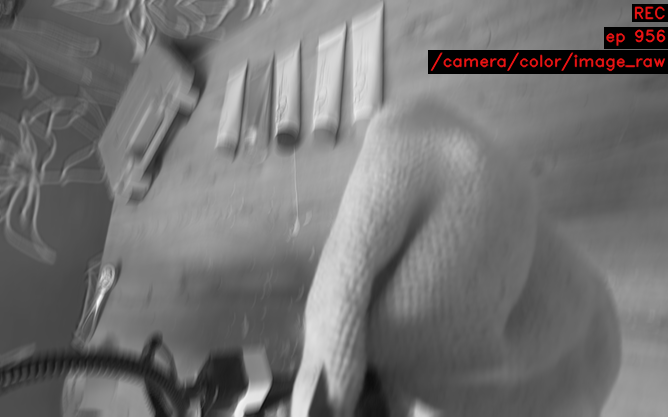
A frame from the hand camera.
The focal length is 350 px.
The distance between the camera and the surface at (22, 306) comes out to 27.8 inches.
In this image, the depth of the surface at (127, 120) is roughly 27.6 inches.
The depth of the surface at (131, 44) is 29.3 inches.
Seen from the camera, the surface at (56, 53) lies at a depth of 29.9 inches.
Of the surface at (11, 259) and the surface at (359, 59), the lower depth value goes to the surface at (359, 59).
